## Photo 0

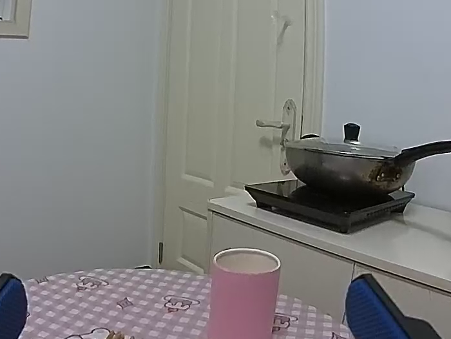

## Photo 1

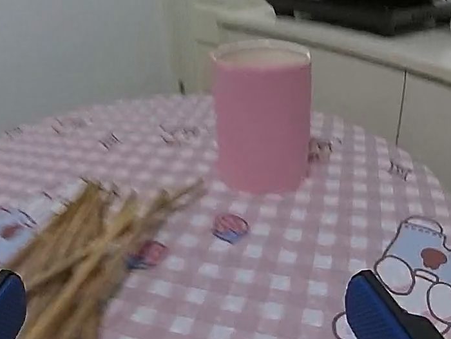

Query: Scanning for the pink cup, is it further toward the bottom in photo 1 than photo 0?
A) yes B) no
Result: B
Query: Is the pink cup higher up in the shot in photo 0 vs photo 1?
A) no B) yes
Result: A
